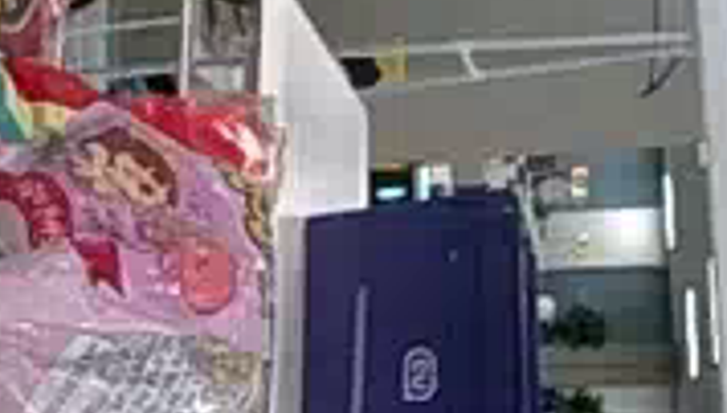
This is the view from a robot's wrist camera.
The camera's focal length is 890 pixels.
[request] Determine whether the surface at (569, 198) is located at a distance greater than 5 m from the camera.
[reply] Yes
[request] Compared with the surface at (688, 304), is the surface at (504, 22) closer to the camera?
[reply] Yes
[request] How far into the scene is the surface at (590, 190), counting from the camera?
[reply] 7.91 m
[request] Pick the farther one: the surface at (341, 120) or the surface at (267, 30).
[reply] The surface at (341, 120)
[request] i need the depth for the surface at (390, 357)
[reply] 1.28 m
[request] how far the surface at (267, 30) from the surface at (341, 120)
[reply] 0.35 m
